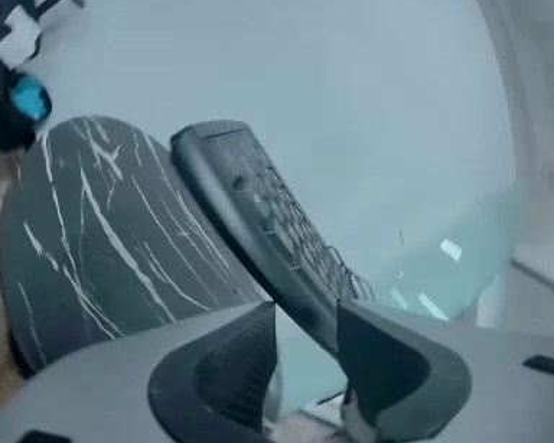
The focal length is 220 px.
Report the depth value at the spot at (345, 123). Somewhere near 80.5 cm.
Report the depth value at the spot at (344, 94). Somewhere near 76.2 cm.
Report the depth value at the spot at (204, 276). Somewhere near 53.6 cm.
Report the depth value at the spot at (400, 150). Somewhere near 86.2 cm.
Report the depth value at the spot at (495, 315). Somewhere near 183.6 cm.
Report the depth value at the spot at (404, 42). Somewhere near 67.9 cm.
